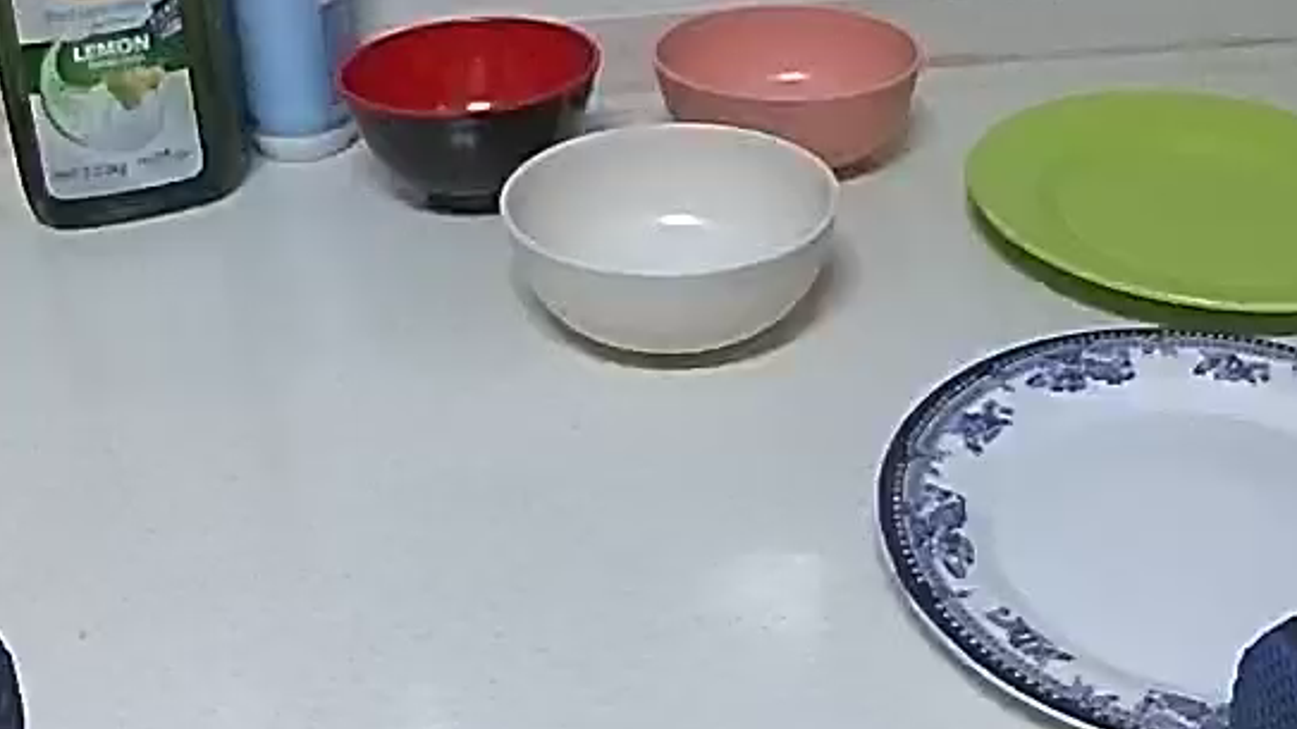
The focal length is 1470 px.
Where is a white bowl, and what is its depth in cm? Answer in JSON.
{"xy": [703, 225], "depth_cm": 57.3}
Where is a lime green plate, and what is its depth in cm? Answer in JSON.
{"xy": [1207, 204], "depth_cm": 60.1}
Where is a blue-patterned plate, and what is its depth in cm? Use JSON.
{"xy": [1114, 505], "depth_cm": 42.6}
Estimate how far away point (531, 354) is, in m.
0.528
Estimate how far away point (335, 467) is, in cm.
46.8
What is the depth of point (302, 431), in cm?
48.8
